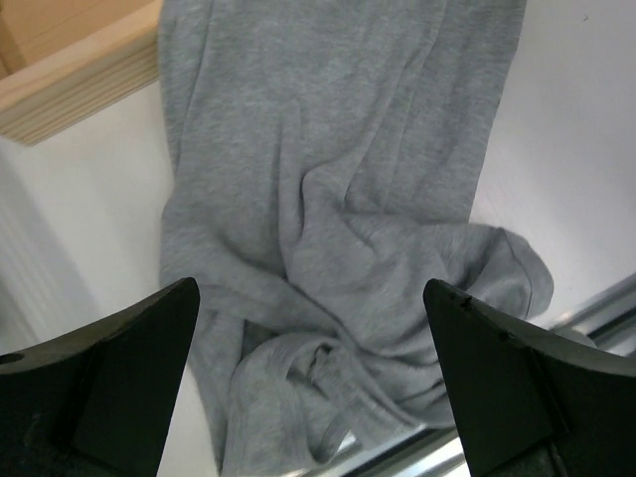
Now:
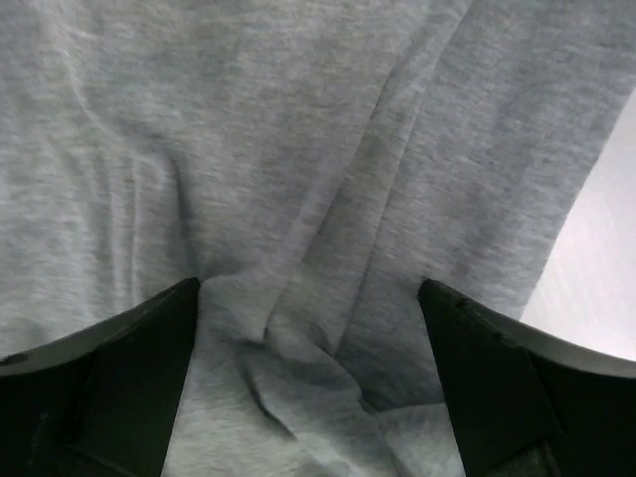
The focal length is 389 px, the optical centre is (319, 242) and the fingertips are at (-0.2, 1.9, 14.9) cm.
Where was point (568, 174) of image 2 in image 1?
[487, 109]
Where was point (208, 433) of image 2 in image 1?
[322, 245]
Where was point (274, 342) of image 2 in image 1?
[351, 200]
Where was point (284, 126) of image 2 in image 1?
[355, 91]
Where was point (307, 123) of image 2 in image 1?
[366, 89]
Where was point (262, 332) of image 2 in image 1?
[345, 194]
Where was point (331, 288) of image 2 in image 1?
[379, 171]
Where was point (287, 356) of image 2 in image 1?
[358, 208]
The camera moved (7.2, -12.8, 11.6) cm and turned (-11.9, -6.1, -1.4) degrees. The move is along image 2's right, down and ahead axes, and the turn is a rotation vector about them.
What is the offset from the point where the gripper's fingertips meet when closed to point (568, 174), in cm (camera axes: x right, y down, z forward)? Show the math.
In image 1: (487, 109)
Lens distortion: small
Corrected for the turn = (487, 109) rotated by (11.9, 6.1, 1.4) degrees = (565, 4)
Parallax in y = 4 - 174 = -170 px
Pixels from centre = 4 - 242 = -238 px
Depth = (focal length · move down - pixels from centre · move ahead) / parallax = (389 · (-12.8) - (-238) · 11.6) / (-170) = (-4979.2 - (-2760.8)) / (-170) = -2218.4 / (-170) = 13.0 cm
Right of the camera = (x - centre x) · depth / focal length = (568 - 319) · 13.0 / 389 = 8.3 cm
Down from the camera = (y - centre y) · depth / focal length = (174 - 242) · 13.0 / 389 = -2.3 cm
Offset = (right, down, depth) - fingertips = (8.3, -2.3, 13.0) - (-0.2, 1.9, 14.9) = (8.5, -4.2, -1.9) cm
Between the fingers? no
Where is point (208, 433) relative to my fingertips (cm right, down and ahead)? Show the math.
In image 1: (322, 245)
Lens distortion: small
Corrected for the turn = (322, 245) rotated by (11.9, 6.1, 1.4) degrees = (365, 163)
Parallax in y = 163 - 433 = -270 px
Pixels from centre = 163 - 242 = -79 px
Depth = (focal length · move down - pixels from centre · move ahead) / parallax = (389 · (-12.8) - (-79) · 11.6) / (-270) = (-4979.2 - (-916.4)) / (-270) = -4062.8 / (-270) = 15.0 cm
Right of the camera = (x - centre x) · depth / focal length = (208 - 319) · 15.0 / 389 = -4.3 cm
Down from the camera = (y - centre y) · depth / focal length = (433 - 242) · 15.0 / 389 = 7.4 cm
Offset = (right, down, depth) - fingertips = (-4.3, 7.4, 15.0) - (-0.2, 1.9, 14.9) = (-4.1, 5.5, 0.1) cm
Between the fingers? no
